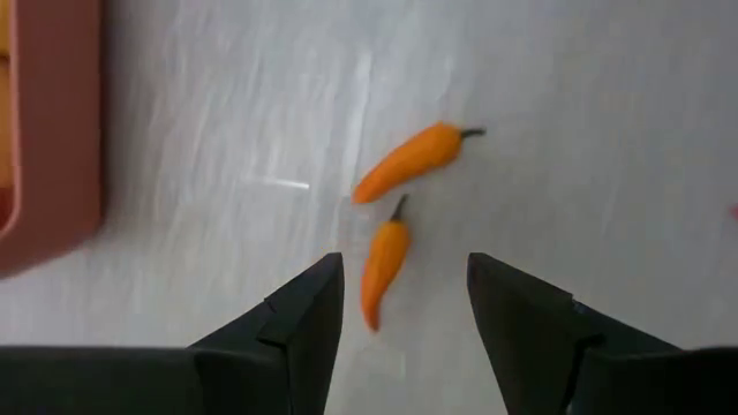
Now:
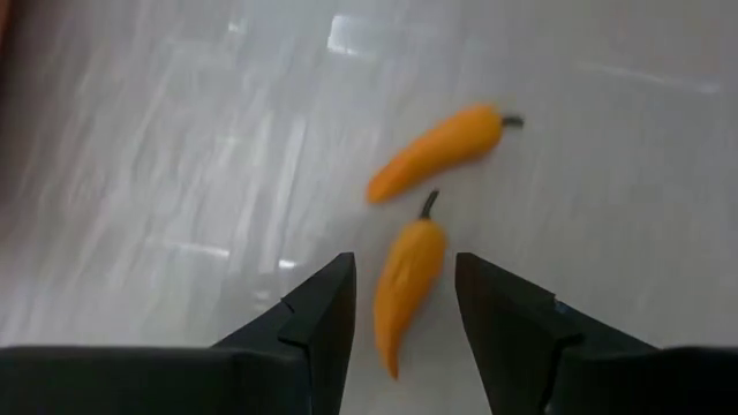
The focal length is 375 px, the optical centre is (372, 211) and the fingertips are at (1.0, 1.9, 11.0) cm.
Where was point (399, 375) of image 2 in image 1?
[380, 328]
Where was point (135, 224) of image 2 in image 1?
[198, 221]
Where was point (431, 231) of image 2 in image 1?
[401, 226]
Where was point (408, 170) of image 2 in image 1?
[382, 181]
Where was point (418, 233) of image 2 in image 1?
[388, 230]
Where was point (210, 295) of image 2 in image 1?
[250, 273]
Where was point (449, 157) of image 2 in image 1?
[414, 169]
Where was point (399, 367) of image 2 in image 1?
[380, 322]
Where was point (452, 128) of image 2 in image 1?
[414, 147]
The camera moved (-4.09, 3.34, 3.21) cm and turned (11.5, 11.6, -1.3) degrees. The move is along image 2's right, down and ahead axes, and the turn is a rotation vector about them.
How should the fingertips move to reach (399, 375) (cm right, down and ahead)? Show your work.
Match in image 1: (380, 328)
Lens distortion: small
With the camera's turn undone = (380, 328) rotated by (-11.5, -11.6, 1.3) degrees = (296, 420)
Disparity in x = 296 − 399 = -103 px
Pixels from centre = 296 − 372 = -76 px
Depth = (focal length × move right − pixels from centre × move ahead) / disparity = (375 × (-4.09) − (-76) × 3.21) / (-103) = (-1533.75 − (-243.96)) / (-103) = -1289.79 / (-103) = 12.5 cm
Right of the camera = (x − centre x) × depth / focal length = (399 − 372) × 12.5 / 375 = 0.9 cm
Down from the camera = (y − centre y) × depth / focal length = (375 − 211) × 12.5 / 375 = 5.5 cm
From the fingertips = (right, down, depth) − fingertips = (0.9, 5.5, 12.5) − (1.0, 1.9, 11.0) = (-0.1, 3.6, 1.5) cm
Would the fingertips close on that exact spot? no
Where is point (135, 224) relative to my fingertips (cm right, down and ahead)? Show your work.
Match in image 1: (198, 221)
Lens distortion: small
With the camera's turn undone = (198, 221) rotated by (-11.5, -11.6, 1.3) degrees = (87, 299)
Disparity in y = 299 − 224 = 75 px
Pixels from centre = 299 − 211 = 88 px
Depth = (focal length × move down − pixels from centre × move ahead) / disparity = (375 × 3.34 − 88 × 3.21) / 75 = (1252.5 − 282.48) / 75 = 970.02 / 75 = 12.9 cm
Right of the camera = (x − centre x) × depth / focal length = (135 − 372) × 12.9 / 375 = -8.2 cm
Down from the camera = (y − centre y) × depth / focal length = (224 − 211) × 12.9 / 375 = 0.4 cm
From the fingertips = (right, down, depth) − fingertips = (-8.2, 0.4, 12.9) − (1.0, 1.9, 11.0) = (-9.2, -1.5, 1.9) cm
Would the fingertips close on that exact spot? no
